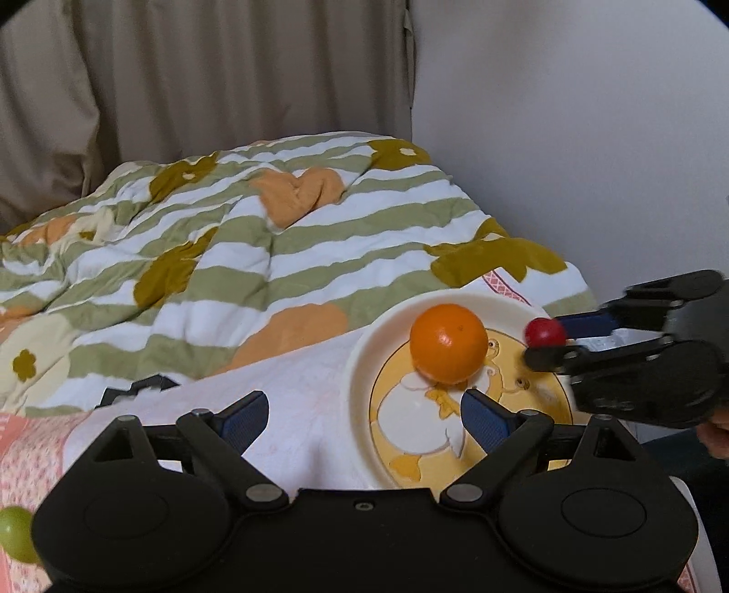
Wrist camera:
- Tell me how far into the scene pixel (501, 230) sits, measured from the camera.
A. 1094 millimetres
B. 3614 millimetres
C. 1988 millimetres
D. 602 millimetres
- D
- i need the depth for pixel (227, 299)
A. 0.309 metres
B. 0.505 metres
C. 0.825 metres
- B
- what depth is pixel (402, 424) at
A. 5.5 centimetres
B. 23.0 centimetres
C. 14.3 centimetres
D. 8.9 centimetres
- B
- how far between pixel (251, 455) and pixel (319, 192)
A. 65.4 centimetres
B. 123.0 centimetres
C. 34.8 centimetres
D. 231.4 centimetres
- A
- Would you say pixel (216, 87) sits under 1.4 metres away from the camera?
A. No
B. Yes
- B
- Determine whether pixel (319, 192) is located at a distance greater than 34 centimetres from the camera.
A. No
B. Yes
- B
